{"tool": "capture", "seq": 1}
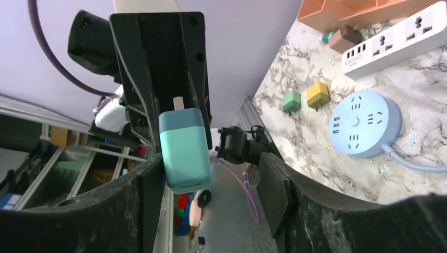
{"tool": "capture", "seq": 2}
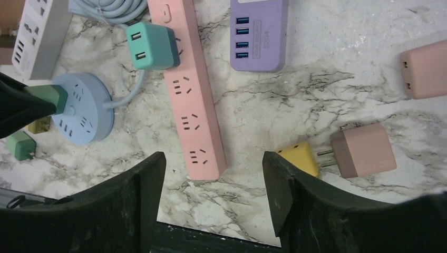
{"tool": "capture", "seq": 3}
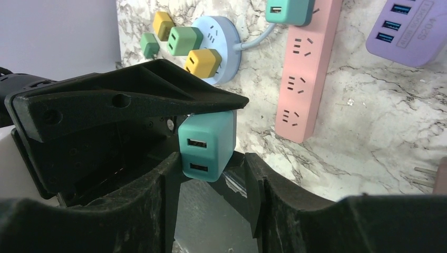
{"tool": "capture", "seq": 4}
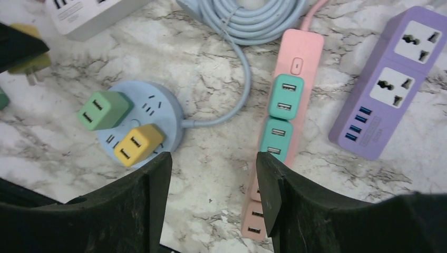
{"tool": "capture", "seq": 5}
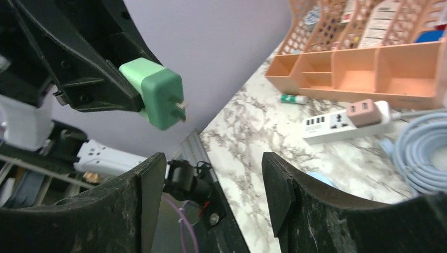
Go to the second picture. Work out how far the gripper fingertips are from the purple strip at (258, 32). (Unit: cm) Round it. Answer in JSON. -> {"answer_cm": 13}
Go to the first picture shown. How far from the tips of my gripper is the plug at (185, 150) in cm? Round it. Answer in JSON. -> {"answer_cm": 3}
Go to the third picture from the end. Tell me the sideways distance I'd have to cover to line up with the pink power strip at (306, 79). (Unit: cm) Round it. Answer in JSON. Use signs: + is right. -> {"right_cm": 10}
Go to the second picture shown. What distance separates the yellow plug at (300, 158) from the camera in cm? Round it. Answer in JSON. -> {"answer_cm": 23}
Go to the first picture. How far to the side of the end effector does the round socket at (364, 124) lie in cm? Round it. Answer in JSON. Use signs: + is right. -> {"right_cm": 23}
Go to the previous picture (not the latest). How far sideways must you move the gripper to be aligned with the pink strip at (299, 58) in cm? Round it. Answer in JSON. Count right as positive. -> {"right_cm": 9}
